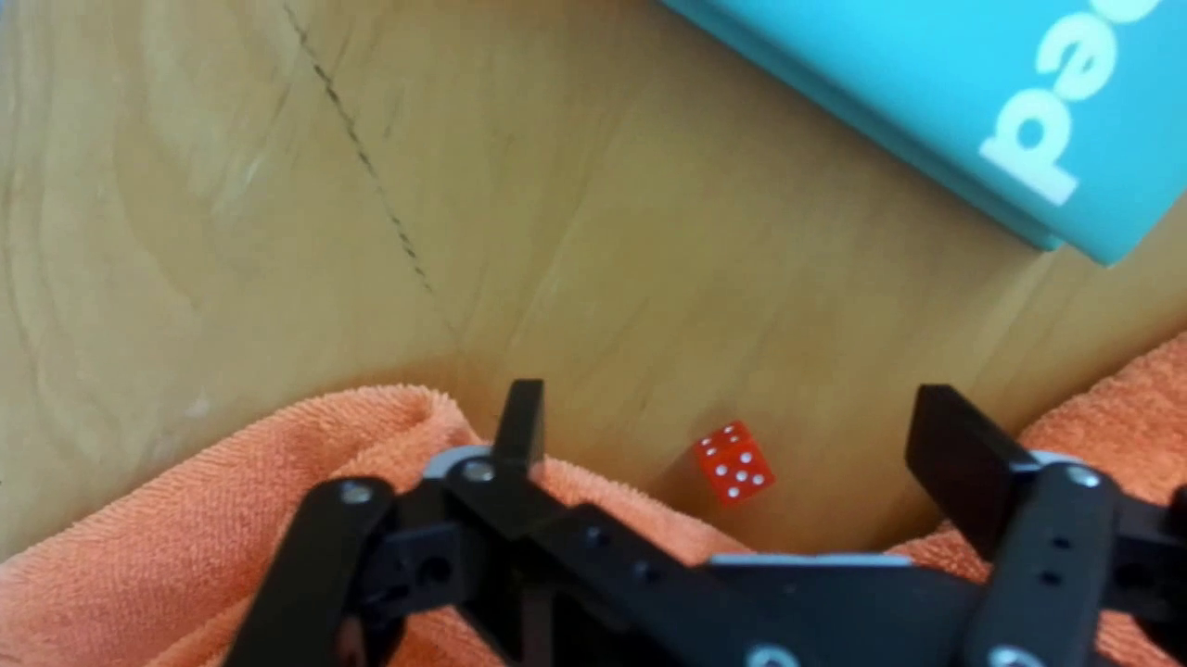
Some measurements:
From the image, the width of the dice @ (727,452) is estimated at 17 millimeters.
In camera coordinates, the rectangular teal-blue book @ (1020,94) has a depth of 150 millimeters.
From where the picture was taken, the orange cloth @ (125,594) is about 180 millimeters away.
